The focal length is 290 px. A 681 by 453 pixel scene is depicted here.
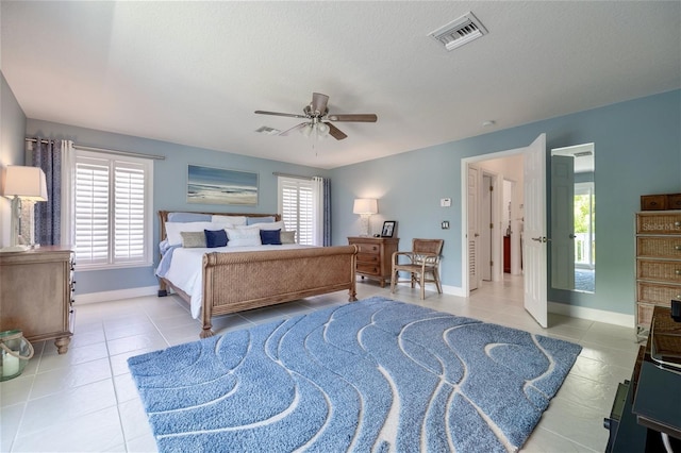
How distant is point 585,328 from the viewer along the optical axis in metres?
3.04

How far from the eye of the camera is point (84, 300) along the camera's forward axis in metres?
3.88

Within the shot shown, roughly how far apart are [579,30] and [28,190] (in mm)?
4497

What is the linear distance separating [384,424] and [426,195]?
400 cm

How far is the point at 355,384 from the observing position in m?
1.86

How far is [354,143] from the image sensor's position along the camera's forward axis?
181 inches

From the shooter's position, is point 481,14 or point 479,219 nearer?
point 481,14

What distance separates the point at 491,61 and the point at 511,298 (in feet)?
11.1

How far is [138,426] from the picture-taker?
1.51 meters

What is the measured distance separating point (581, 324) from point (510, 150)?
2.28 metres

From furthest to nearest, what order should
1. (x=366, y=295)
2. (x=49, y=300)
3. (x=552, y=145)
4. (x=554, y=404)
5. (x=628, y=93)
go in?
(x=366, y=295) → (x=552, y=145) → (x=628, y=93) → (x=49, y=300) → (x=554, y=404)

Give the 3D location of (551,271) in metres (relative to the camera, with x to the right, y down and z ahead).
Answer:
(2.71, 0.58, 3.68)

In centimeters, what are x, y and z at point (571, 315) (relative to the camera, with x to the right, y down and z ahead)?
(280, 107, 347)

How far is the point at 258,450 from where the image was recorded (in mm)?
1300

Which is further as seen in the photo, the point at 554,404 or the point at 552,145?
the point at 552,145

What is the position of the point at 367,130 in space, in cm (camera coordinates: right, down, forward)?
(38, -133, 397)

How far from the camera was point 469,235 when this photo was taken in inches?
180

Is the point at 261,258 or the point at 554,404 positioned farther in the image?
the point at 261,258

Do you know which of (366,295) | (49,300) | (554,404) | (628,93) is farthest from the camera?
(366,295)

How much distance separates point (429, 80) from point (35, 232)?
480cm

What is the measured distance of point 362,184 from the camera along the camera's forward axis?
6020 millimetres

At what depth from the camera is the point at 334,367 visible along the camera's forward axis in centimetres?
209

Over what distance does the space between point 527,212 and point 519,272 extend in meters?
3.36
